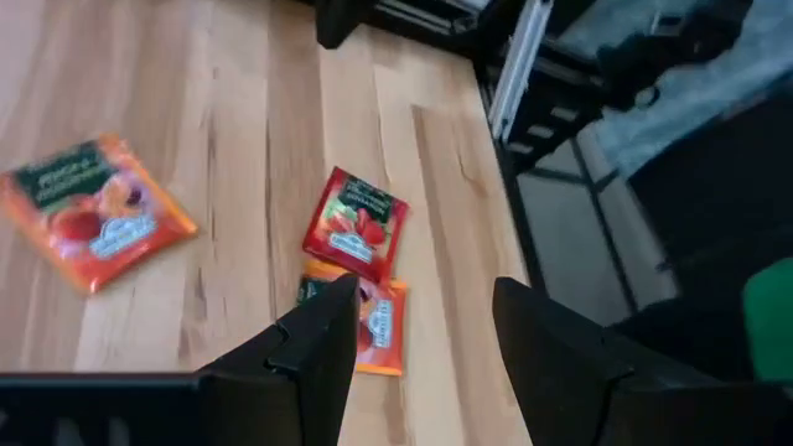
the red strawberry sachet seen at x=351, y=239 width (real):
65 millimetres
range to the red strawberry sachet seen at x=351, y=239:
286 millimetres
